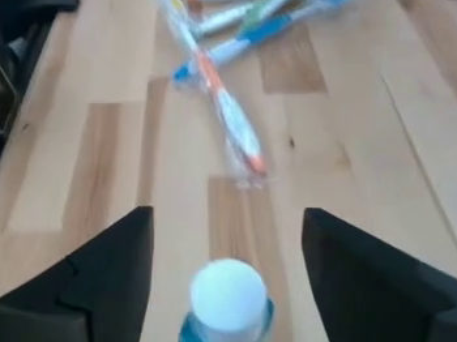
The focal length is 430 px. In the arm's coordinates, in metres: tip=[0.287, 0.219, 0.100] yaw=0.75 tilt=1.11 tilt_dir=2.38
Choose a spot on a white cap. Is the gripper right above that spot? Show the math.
White cap: at (227, 285)
Where the gripper would land: (231, 272)
Offset right in the image ≈ -0.002 m
Offset up in the image ≈ -0.004 m
Image right, in the arm's axes = (cos(yaw), sin(yaw)) = (cos(0.75), sin(0.75)) = (0.732, 0.682)
Image up, in the arm's axes = (-sin(yaw), cos(yaw)) = (-0.682, 0.732)
Move = offset right × image right + offset up × image up = -0.002 × (0.732, 0.682) + (-0.004) × (-0.682, 0.732) = (0.001, -0.004) m
Goal = tip + move = (0.287, 0.219) + (0.001, -0.004) = (0.288, 0.215) m
Length of the move = √(0.001² + (-0.004)²) = 0.004 m
Lined up (within 0.02 m)? 0.004 < 0.02, so yes
